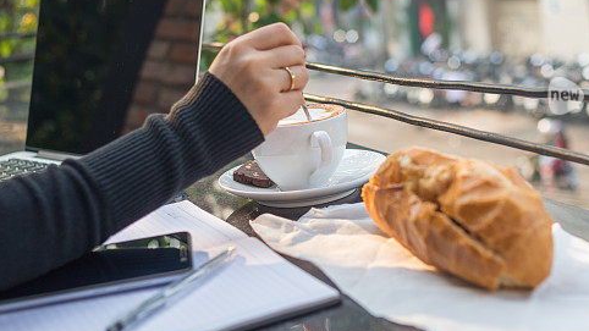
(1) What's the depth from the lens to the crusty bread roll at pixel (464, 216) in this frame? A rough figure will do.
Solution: Approx. 75 centimeters.
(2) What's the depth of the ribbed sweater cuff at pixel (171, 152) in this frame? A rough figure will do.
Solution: Approx. 84 centimeters.
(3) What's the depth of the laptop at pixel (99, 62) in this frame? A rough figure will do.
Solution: Approx. 120 centimeters.
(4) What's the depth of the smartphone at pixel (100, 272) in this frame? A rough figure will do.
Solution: Approx. 81 centimeters.
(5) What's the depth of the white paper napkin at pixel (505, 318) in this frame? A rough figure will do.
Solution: Approx. 70 centimeters.
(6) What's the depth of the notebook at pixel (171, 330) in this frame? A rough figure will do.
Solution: Approx. 72 centimeters.
